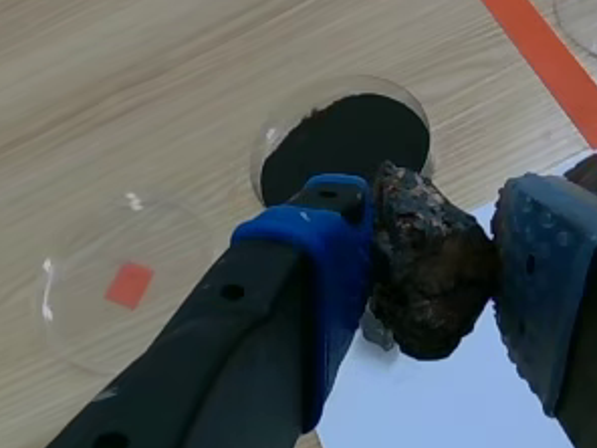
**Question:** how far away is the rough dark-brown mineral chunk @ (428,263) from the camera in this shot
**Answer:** 140 millimeters

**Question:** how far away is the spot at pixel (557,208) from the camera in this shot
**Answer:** 123 millimeters

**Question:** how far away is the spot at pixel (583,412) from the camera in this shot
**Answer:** 119 millimeters

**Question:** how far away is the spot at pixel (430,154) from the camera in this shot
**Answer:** 367 millimeters

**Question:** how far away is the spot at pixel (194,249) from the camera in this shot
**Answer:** 381 millimeters

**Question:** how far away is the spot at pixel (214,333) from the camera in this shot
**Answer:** 94 millimeters

